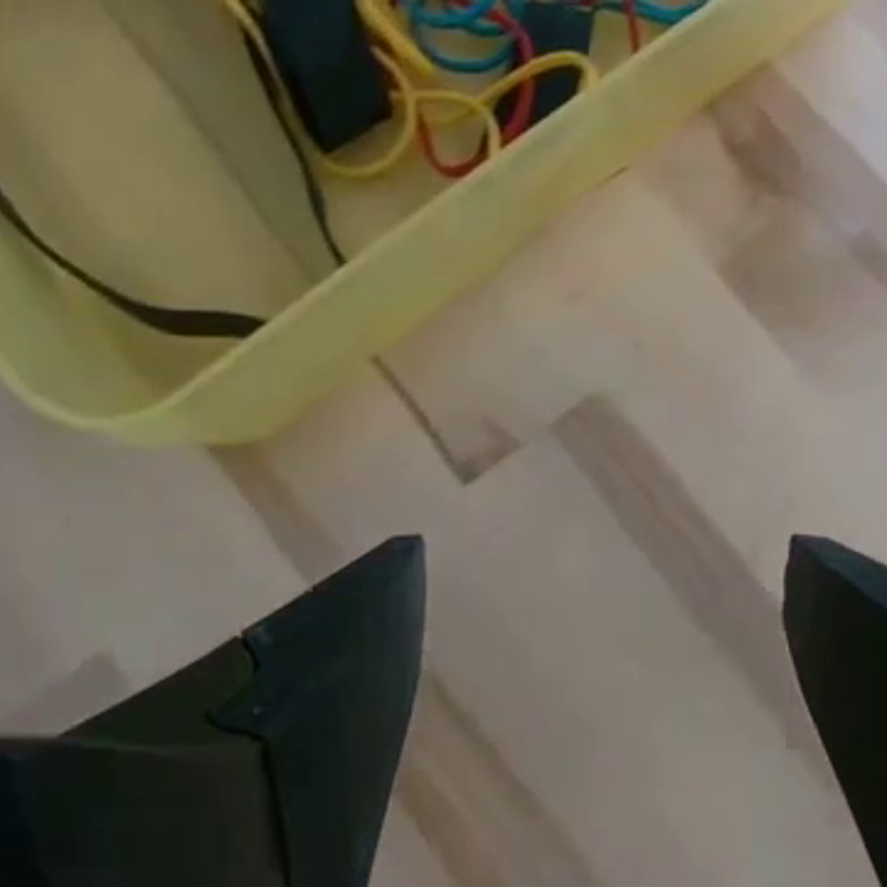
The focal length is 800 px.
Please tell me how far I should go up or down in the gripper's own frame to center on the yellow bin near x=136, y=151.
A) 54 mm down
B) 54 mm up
B
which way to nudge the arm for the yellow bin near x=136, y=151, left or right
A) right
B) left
B
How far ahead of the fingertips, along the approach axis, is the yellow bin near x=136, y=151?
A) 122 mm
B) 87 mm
A
